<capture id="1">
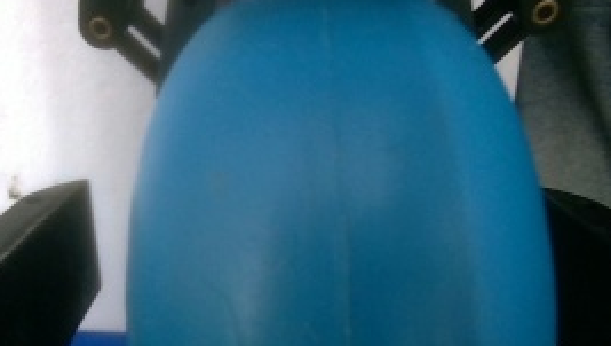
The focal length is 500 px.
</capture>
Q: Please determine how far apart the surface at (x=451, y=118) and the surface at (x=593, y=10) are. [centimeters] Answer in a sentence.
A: The actual distance between the surface at (x=451, y=118) and the surface at (x=593, y=10) is close to 32.6 cm.
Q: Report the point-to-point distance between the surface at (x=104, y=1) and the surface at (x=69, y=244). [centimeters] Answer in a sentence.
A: The vector from the surface at (x=104, y=1) to the surface at (x=69, y=244) has a length of 5.3 cm.
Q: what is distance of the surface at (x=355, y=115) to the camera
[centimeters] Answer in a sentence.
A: The distance between the lens and the surface at (x=355, y=115) is 6.5 cm.
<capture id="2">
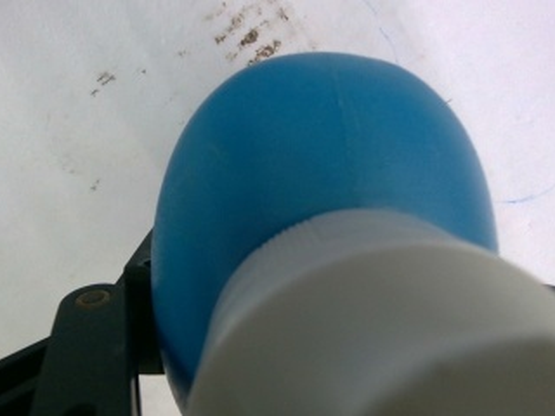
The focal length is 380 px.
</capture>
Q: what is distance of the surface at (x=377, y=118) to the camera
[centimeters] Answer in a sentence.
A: From the viewpoint of this photo, the surface at (x=377, y=118) is 8.9 cm away.
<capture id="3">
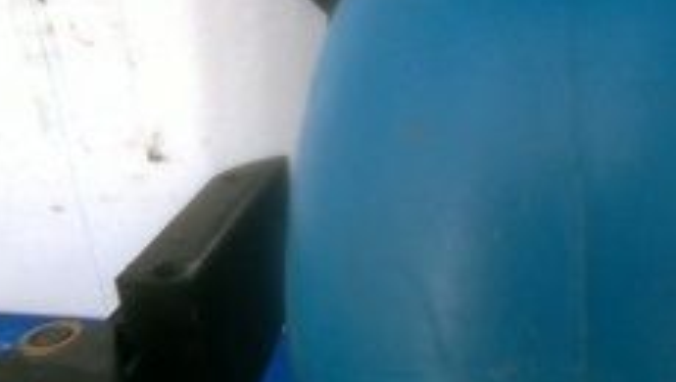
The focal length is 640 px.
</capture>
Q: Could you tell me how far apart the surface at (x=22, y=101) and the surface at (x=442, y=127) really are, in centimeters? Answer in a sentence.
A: The straight-line distance between the surface at (x=22, y=101) and the surface at (x=442, y=127) is 27.1 cm.
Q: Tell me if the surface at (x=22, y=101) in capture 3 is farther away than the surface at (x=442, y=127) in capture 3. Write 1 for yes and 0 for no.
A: 1
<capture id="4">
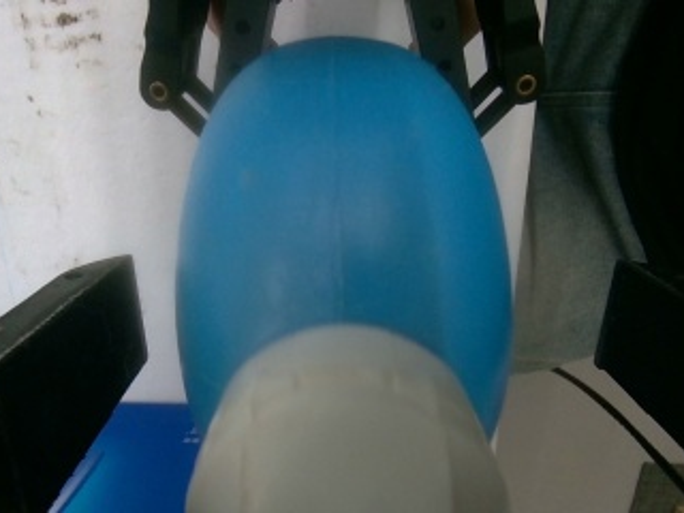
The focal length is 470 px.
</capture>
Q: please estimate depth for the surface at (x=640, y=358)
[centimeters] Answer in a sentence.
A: From the viewpoint of this photo, the surface at (x=640, y=358) is 8.5 cm away.
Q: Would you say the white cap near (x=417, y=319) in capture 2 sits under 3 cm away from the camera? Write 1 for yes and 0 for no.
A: 0
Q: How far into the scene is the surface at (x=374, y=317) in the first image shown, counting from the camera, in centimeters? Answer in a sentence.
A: Relative to the camera, the surface at (x=374, y=317) in the first image shown sits at a depth of 6.1 cm.
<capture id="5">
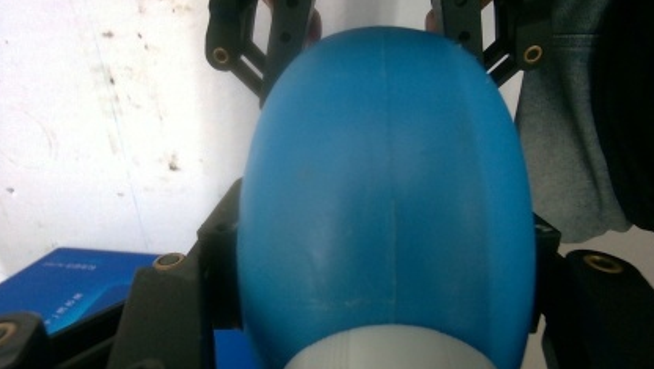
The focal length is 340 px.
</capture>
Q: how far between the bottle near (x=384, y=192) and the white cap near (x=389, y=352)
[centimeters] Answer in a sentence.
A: Going straight from the bottle near (x=384, y=192) to the white cap near (x=389, y=352) covers 2.7 cm.
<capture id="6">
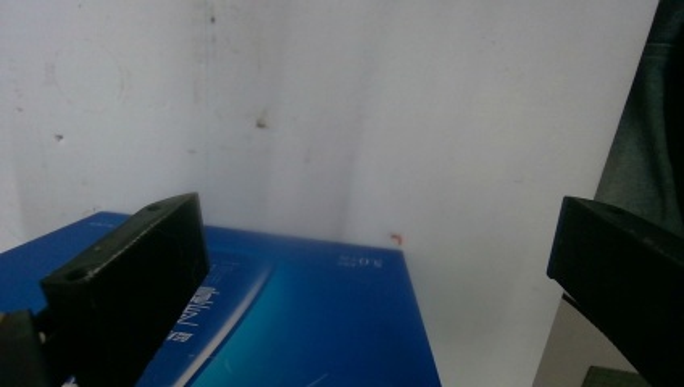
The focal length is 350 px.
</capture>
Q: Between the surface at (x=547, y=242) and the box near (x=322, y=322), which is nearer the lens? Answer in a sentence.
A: Of the box near (x=322, y=322) and the surface at (x=547, y=242), nearest the camera position is the box near (x=322, y=322).
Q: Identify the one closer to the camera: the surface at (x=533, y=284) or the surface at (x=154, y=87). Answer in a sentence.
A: Comparing the surface at (x=533, y=284) and the surface at (x=154, y=87), the smaller distance from the camera belongs to the surface at (x=154, y=87).
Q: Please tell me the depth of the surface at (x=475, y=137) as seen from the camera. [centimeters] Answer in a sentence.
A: Measured from the camera, the surface at (x=475, y=137) is 25.4 cm away.
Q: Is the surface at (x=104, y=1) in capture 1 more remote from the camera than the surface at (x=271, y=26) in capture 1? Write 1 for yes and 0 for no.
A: 1
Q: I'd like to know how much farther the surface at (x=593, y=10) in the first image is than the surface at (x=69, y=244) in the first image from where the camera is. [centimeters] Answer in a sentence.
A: The surface at (x=593, y=10) in the first image sits deeper in the scene than the surface at (x=69, y=244) in the first image, by 25.0 cm.
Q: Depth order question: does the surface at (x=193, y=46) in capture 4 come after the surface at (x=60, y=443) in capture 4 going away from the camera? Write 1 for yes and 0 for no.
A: 1
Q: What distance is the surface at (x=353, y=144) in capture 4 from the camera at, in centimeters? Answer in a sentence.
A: Relative to the camera, the surface at (x=353, y=144) in capture 4 sits at a depth of 8.4 cm.
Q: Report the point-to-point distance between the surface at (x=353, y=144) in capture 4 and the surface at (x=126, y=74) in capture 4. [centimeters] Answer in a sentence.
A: The straight-line distance between the surface at (x=353, y=144) in capture 4 and the surface at (x=126, y=74) in capture 4 is 19.8 cm.
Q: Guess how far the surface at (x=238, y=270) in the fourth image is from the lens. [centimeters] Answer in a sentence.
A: The surface at (x=238, y=270) in the fourth image lies at roughly 8.3 cm from the camera.
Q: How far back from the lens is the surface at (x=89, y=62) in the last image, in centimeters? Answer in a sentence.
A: The surface at (x=89, y=62) in the last image is at a depth of 24.4 cm.
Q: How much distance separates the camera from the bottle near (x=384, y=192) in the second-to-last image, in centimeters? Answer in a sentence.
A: The estimated depth of the bottle near (x=384, y=192) in the second-to-last image from the camera is 6.3 cm.
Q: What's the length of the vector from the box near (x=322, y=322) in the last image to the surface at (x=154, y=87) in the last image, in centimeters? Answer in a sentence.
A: In the real scene, the box near (x=322, y=322) in the last image and the surface at (x=154, y=87) in the last image are separated by 20.0 cm, point to point.
